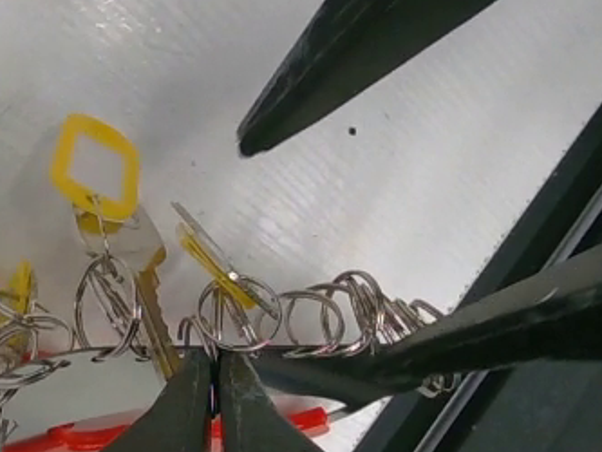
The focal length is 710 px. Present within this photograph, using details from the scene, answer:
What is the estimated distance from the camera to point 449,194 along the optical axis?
27.7cm

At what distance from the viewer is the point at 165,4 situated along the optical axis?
22.8 centimetres

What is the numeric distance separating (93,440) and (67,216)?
69mm

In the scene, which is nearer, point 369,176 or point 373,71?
point 373,71

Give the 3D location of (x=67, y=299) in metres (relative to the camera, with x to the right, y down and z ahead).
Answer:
(-0.074, 0.023, 0.218)

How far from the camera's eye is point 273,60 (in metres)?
0.244

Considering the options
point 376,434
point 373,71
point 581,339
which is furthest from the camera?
point 376,434

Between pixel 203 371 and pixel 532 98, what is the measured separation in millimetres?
211

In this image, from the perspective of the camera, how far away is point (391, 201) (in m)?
0.266

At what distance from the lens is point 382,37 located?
12.1 cm

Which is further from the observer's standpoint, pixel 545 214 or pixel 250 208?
pixel 545 214

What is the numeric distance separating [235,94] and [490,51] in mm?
104

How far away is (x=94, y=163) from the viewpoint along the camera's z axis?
8.50 inches

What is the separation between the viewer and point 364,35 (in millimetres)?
118

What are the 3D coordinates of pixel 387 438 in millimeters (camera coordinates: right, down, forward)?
(34, 83, 275)

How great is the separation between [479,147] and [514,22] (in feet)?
0.159

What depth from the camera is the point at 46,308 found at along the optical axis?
0.215 metres

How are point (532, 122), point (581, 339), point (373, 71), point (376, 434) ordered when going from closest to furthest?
point (581, 339) < point (373, 71) < point (376, 434) < point (532, 122)

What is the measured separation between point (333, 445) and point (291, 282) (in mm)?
65

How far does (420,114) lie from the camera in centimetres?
27.0

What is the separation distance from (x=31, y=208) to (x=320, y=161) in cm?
10.0

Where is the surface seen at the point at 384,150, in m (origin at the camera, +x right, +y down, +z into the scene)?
(0.029, -0.027, 0.264)

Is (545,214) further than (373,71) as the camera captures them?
Yes
